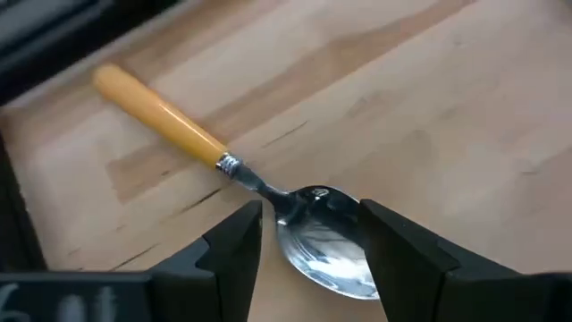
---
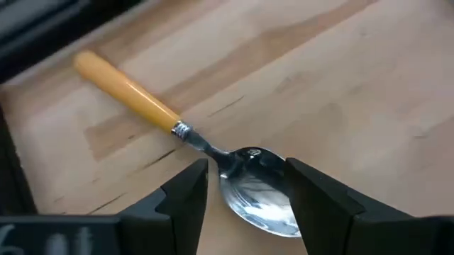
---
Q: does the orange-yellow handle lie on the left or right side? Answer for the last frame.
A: Left
